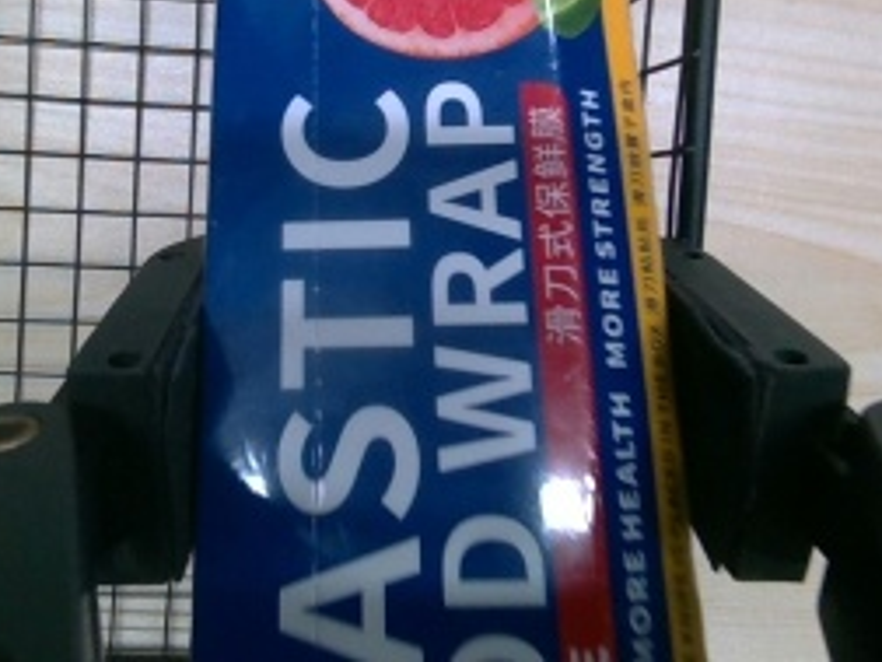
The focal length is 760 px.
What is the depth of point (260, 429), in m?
0.073
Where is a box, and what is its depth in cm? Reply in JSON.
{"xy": [446, 499], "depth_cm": 7.1}
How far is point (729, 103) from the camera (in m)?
0.188
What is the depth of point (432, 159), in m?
0.078
